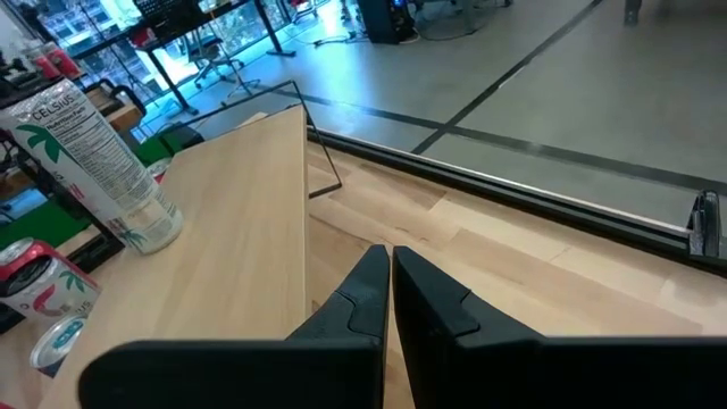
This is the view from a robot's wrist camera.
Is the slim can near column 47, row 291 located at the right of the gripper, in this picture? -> no
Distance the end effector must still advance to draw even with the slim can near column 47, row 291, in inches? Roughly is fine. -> 7 inches
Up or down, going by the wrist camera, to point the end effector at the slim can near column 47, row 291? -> down
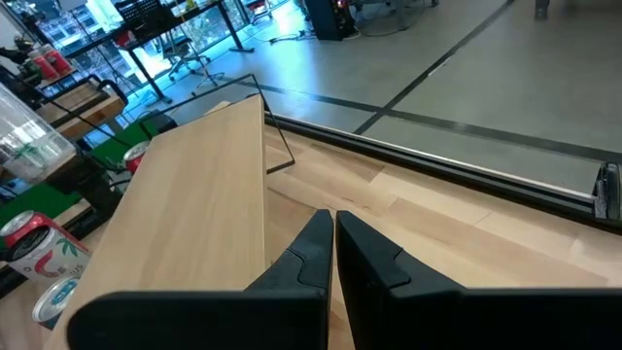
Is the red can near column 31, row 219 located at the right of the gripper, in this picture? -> no
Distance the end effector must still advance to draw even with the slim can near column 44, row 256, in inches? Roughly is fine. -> 7 inches
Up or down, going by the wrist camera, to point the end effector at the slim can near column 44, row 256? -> down
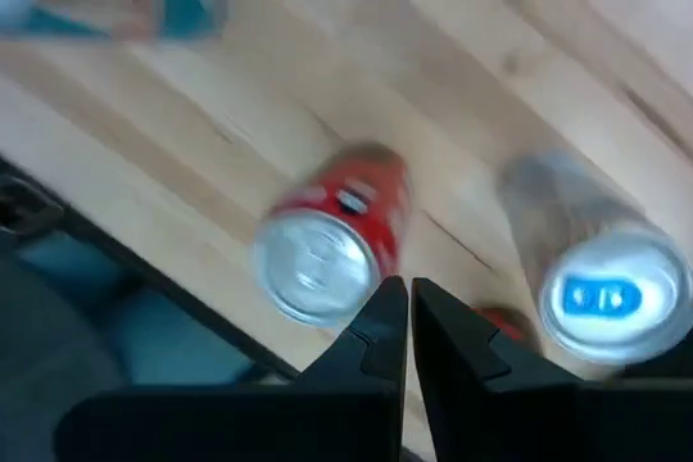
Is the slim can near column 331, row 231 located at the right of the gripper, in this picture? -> no
